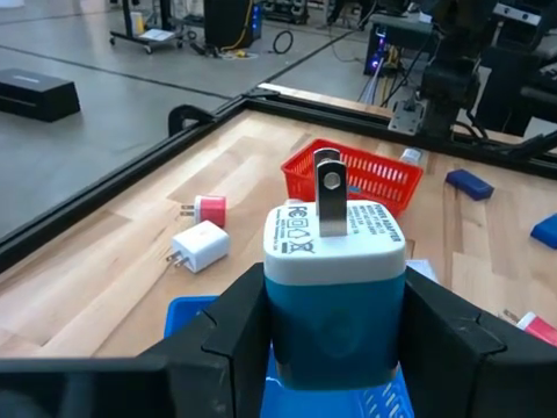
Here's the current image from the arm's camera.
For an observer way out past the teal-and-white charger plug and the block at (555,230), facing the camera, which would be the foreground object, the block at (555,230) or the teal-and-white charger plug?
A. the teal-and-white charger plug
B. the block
B

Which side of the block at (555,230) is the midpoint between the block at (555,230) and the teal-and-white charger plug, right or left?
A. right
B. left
B

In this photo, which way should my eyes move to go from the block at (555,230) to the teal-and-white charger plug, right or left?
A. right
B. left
B

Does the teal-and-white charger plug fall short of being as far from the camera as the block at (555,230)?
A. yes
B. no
A

